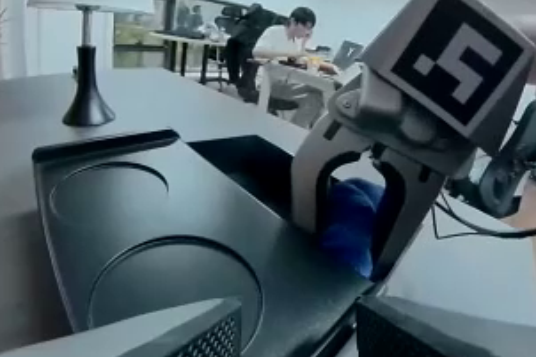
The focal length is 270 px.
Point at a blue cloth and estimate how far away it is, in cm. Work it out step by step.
Position in the image: (352, 201)
Edges: (327, 223), (371, 230)
Size in pixels = √((371 − 327)² + (230 − 223)²) = 45 px
Physical size ≈ 3.0 cm
Distance from the camera = focal length × physical size ÷ size in pixels = 270 × 3.0 ÷ 45 = 18.0 cm
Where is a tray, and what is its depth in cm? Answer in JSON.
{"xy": [148, 228], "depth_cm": 14.8}
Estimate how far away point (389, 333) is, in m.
0.073
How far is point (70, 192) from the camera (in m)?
0.155
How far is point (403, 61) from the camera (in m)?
0.127
